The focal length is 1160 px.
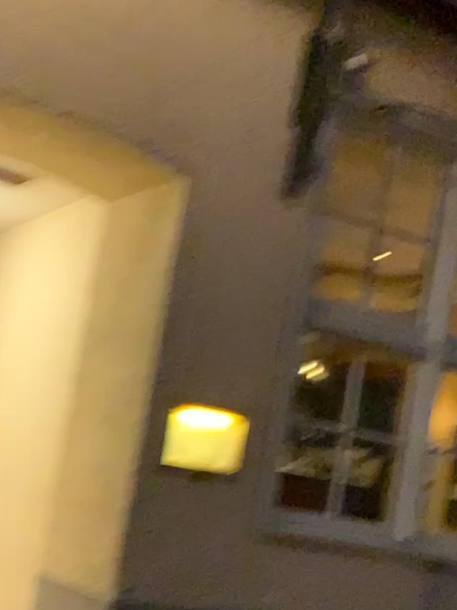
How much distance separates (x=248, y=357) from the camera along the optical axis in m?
4.92

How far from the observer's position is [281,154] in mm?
5042

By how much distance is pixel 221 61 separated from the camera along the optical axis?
4969 mm

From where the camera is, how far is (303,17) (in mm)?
5066

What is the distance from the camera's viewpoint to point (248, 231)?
498 cm

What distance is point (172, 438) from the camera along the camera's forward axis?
15.9 feet

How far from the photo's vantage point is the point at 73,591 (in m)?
4.67

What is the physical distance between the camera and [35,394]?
490cm

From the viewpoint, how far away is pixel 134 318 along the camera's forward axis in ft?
16.0
